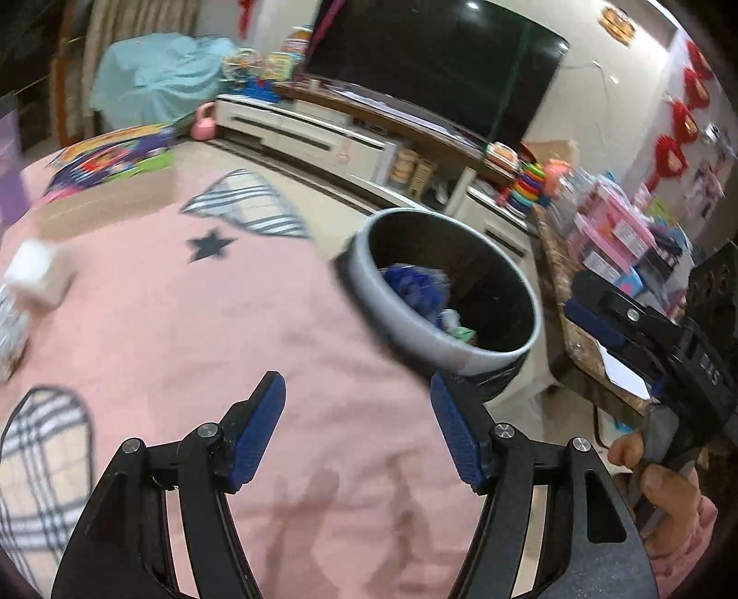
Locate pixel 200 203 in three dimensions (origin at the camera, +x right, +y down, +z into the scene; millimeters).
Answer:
(-169, -109, 264)

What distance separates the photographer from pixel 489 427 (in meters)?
0.075

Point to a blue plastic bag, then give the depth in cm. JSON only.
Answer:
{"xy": [415, 285], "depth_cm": 23.3}

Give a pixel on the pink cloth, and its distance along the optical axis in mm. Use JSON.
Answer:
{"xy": [185, 350], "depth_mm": 167}

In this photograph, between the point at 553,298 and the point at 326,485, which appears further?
the point at 553,298

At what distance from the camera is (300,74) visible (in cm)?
115.4

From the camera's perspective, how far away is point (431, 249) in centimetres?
34.9

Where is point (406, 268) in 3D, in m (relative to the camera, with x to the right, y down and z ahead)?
(0.045, -0.031, 0.246)

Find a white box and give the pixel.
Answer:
(36,272)

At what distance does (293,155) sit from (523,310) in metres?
1.420

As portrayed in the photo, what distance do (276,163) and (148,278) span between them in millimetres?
1431

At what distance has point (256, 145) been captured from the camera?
1410mm

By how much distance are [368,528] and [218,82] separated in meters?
2.022

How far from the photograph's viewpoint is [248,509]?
4.64 inches

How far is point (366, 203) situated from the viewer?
4.313ft

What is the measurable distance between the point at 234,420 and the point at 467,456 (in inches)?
2.87

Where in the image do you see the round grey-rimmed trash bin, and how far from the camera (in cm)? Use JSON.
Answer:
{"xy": [465, 359], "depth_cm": 19.5}

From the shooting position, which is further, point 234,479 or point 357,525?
point 357,525

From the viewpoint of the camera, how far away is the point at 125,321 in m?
0.162

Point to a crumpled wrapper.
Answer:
[9, 331]

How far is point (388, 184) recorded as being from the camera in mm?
1265

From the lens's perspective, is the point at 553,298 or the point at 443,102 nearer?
the point at 553,298
